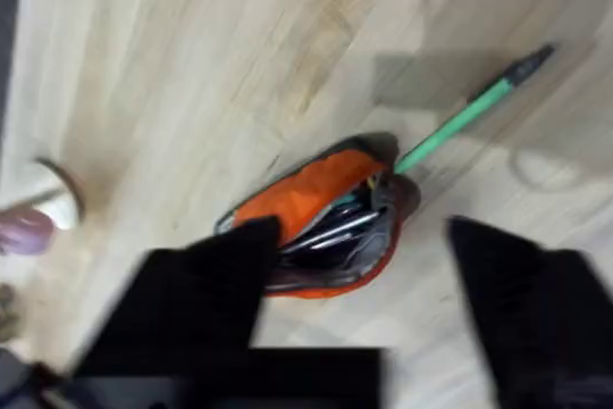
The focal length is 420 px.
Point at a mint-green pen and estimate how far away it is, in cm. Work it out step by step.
Pixel: (525, 66)
Edges: (397, 172), (551, 44)
Size in the image = sqrt((551 - 397)^2 + (172 - 44)^2) = 200 px
Real size: about 14.6 cm
Depth = focal length * real size / size in the image = 420 * 14.6 / 200 = 30.7 cm
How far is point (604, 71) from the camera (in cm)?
27.1
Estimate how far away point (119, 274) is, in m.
0.582
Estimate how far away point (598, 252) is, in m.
0.323
